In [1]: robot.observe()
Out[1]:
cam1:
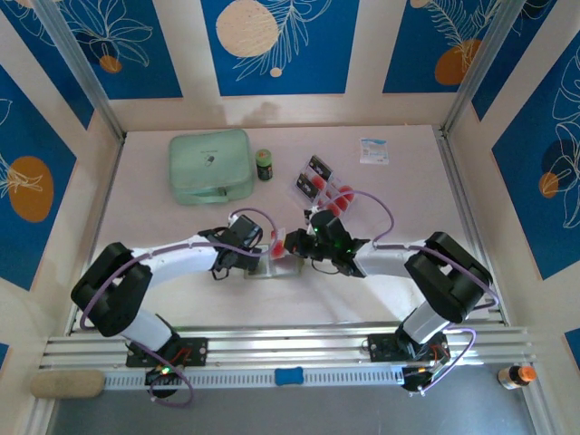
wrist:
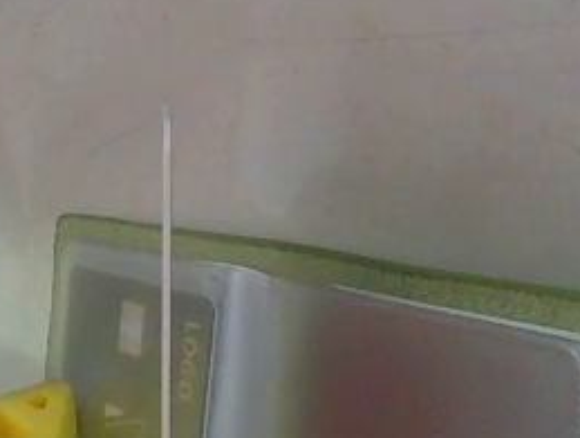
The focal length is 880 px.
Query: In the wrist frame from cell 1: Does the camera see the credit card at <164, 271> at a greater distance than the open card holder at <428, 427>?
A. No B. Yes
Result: B
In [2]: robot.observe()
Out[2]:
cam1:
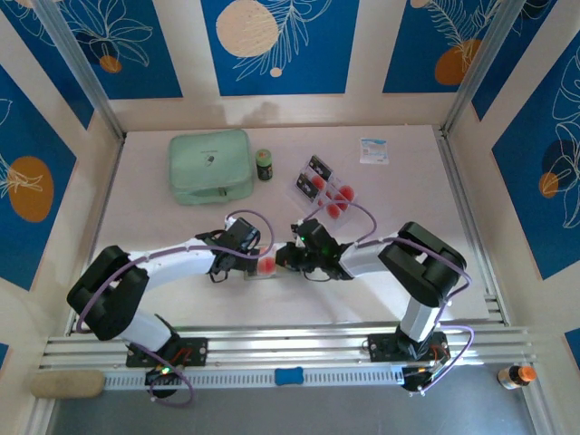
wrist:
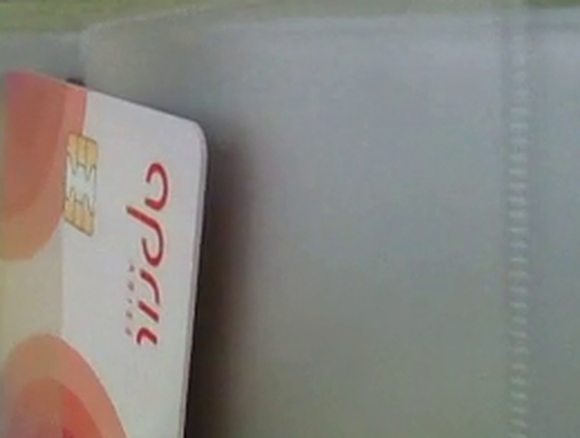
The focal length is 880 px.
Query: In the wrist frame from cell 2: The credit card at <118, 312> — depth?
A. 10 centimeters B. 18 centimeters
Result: A
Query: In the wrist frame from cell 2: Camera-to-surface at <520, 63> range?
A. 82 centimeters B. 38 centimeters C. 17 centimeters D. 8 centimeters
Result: D
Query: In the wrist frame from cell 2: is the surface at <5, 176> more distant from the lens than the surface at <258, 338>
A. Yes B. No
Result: A
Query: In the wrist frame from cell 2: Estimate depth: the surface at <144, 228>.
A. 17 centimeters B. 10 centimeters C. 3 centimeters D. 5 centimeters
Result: B
